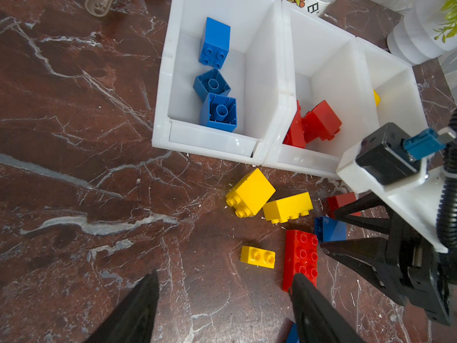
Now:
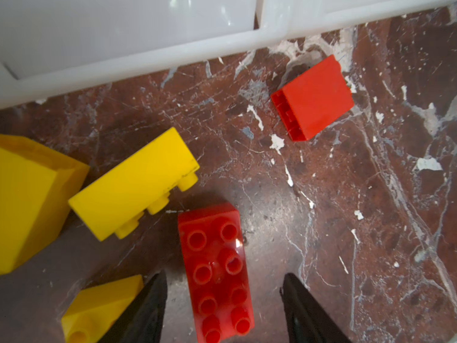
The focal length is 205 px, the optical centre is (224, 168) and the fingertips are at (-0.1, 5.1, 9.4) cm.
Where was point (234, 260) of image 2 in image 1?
[315, 255]
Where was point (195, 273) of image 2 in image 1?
[300, 252]
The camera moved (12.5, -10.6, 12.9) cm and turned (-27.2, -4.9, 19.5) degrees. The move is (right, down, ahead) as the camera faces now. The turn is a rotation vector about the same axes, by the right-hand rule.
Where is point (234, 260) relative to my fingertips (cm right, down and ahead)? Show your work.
In image 1: (315, 255)
Lens distortion: small
Without the rotation = (315, 255) rotated by (27.2, 4.9, -19.5) degrees = (340, 119)
Parallax in y = 119 - 260 = -141 px
Pixels from centre = 119 - 168 = -49 px
Depth = (focal length * move down - pixels from centre * move ahead) / parallax = (205 * (-10.6) - (-49) * 12.9) / (-141) = (-2173 - (-632.1)) / (-141) = -1540.9 / (-141) = 10.9 cm
Right of the camera: about 0.5 cm
Down from the camera: about 4.6 cm
Offset = (right, down, depth) - fingertips = (0.5, 4.6, 10.9) - (-0.1, 5.1, 9.4) = (0.6, -0.5, 1.5) cm
Between the fingers? no
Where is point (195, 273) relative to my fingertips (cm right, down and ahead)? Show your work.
In image 1: (300, 252)
Lens distortion: small
Without the rotation = (300, 252) rotated by (27.2, 4.9, -19.5) degrees = (324, 121)
Parallax in y = 121 - 273 = -152 px
Pixels from centre = 121 - 168 = -47 px
Depth = (focal length * move down - pixels from centre * move ahead) / parallax = (205 * (-10.6) - (-47) * 12.9) / (-152) = (-2173 - (-606.3)) / (-152) = -1566.7 / (-152) = 10.3 cm
Right of the camera: about -1.5 cm
Down from the camera: about 5.0 cm
Offset = (right, down, depth) - fingertips = (-1.5, 5.0, 10.3) - (-0.1, 5.1, 9.4) = (-1.4, -0.1, 0.9) cm
Between the fingers? maybe
